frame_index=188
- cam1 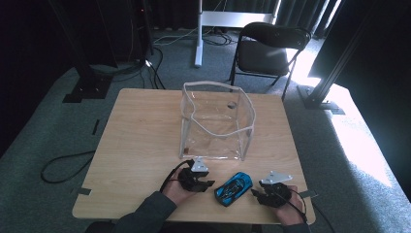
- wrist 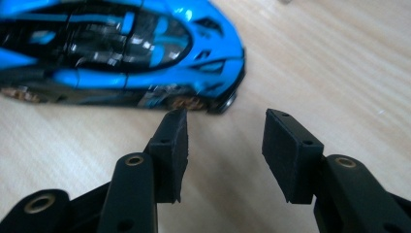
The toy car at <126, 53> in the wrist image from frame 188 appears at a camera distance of 9 cm.
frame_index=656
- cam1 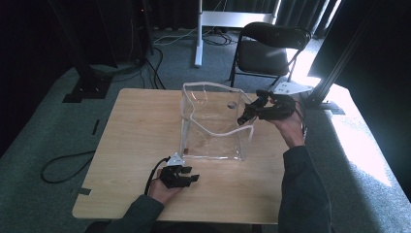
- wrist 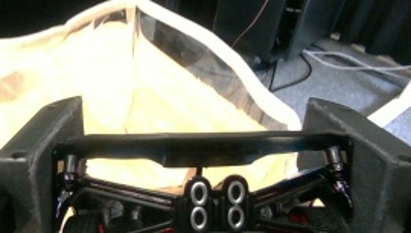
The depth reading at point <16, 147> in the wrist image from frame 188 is 11 cm.
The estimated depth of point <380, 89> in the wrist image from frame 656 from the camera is 181 cm.
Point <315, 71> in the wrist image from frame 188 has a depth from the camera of 14 cm.
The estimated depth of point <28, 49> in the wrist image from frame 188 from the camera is 9 cm.
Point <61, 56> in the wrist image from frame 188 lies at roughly 9 cm from the camera.
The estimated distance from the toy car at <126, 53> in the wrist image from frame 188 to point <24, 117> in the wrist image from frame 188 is 8 cm.
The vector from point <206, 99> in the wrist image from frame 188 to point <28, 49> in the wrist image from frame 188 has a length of 8 cm.
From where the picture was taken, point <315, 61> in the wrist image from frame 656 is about 194 cm away.
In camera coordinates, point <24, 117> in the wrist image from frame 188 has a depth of 12 cm.
